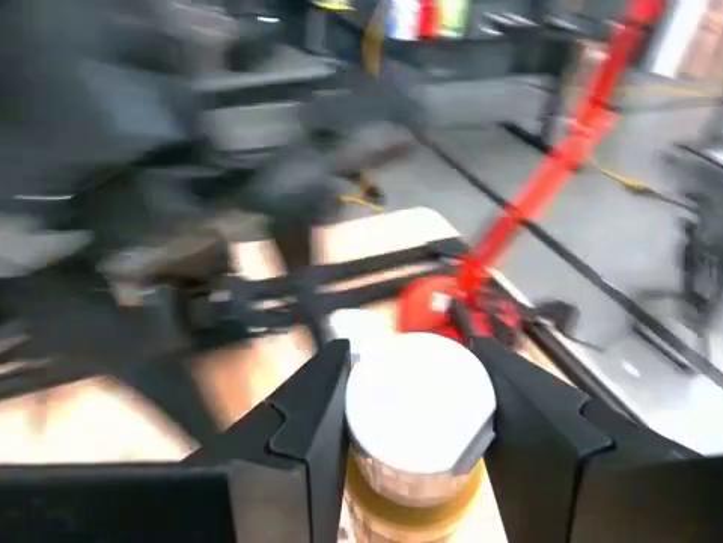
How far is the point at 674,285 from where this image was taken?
6.873 feet

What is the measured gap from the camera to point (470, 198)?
259.2 cm

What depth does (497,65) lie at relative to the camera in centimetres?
414.1

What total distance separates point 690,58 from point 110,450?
4.985 metres

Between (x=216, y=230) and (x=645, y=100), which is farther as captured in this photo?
(x=645, y=100)

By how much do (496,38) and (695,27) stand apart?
2.755m

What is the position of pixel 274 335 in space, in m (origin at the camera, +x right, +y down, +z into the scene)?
(-0.102, 0.076, 0.578)

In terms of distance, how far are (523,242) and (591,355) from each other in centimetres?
71.4

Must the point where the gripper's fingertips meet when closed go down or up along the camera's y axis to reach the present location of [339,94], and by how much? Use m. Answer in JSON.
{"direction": "up", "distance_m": 0.072}

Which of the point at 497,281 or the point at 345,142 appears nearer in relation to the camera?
the point at 345,142

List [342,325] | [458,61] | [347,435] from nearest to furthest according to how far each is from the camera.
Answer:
[347,435], [342,325], [458,61]

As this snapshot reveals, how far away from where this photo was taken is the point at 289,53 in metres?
1.028

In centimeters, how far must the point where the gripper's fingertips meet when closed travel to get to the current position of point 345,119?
7.7

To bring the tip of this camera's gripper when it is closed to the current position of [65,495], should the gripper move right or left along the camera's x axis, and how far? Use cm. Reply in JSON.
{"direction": "left", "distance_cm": 3.4}

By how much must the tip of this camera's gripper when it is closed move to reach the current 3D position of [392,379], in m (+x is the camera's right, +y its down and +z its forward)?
(-0.007, 0.002, -0.018)

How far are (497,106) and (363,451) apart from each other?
3973 millimetres

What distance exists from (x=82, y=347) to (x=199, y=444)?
4.9cm

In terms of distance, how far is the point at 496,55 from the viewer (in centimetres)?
408.1

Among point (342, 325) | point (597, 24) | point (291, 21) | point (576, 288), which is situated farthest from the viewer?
point (291, 21)

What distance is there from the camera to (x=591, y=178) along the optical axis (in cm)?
288.6

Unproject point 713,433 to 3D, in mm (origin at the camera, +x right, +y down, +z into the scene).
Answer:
(1115, 513, 1507)

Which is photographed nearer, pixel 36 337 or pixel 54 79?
pixel 54 79

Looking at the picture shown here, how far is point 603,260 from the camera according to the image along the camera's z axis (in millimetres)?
2209

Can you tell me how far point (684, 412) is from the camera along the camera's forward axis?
1563 mm

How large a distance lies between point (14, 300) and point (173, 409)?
0.060 m

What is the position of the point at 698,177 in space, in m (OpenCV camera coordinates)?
(2.076, -0.580, 2.939)

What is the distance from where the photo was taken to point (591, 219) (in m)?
2.500
